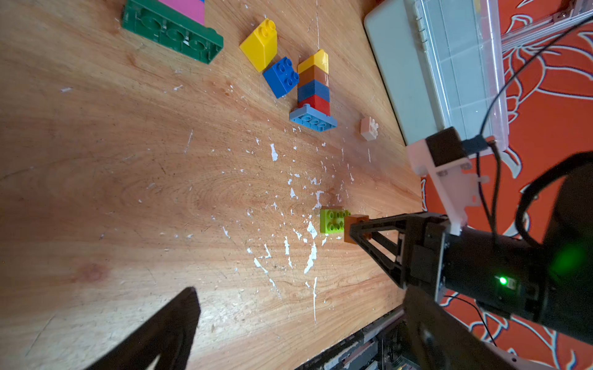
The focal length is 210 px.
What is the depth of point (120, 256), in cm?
14.0
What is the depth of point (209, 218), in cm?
18.5
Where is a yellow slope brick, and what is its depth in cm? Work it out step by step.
Position in the image: (258, 47)
Opposite edges: (251, 33), (275, 55)
Span in the image = sqrt((275 - 251)^2 + (55 - 33)^2) = 33 px
Physical span: about 3.4 cm
Distance from the camera = focal length * physical span / span in the image = 210 * 3.4 / 33 = 21.6 cm
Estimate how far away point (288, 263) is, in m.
0.245
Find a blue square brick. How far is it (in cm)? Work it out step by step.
Position in the image: (313, 88)
Opposite edges: (297, 90), (329, 90)
Span in the image = 329 - 297 = 32 px
Physical span: about 4.2 cm
Distance from the camera = focal length * physical span / span in the image = 210 * 4.2 / 32 = 27.6 cm
